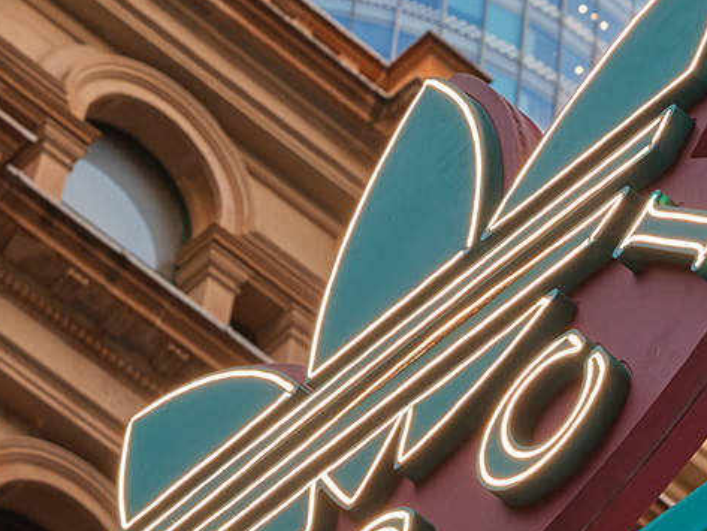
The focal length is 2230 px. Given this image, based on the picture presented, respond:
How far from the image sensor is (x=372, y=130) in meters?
24.5

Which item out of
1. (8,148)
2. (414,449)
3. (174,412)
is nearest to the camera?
(414,449)

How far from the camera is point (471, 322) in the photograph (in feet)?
27.4

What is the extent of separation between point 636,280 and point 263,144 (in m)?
16.2

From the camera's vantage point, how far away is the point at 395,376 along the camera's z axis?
855 cm

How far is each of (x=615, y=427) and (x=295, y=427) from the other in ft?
6.28

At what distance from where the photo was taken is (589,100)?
863 centimetres

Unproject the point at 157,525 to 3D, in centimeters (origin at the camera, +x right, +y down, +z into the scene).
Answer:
(-80, 106, 912)

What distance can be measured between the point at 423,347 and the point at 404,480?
696 mm

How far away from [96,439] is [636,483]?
12565 mm

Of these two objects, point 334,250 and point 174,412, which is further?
point 334,250

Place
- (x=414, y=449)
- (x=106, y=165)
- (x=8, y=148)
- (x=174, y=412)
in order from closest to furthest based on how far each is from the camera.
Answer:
(x=414, y=449)
(x=174, y=412)
(x=8, y=148)
(x=106, y=165)

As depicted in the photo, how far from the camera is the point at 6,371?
62.8 ft

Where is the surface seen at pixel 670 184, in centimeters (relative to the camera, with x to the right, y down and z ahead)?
(114, -29, 802)

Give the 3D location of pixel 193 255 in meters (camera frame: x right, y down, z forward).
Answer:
(-1.60, -0.10, 22.51)

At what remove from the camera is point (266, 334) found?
22.7 meters

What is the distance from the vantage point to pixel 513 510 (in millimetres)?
7534

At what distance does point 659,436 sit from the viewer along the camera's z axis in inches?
289

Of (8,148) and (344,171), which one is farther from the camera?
(344,171)

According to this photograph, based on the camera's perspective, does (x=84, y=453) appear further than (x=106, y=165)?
No

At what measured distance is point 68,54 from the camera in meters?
22.8

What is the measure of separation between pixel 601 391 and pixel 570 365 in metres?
0.27

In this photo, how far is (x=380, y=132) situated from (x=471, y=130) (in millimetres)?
15147
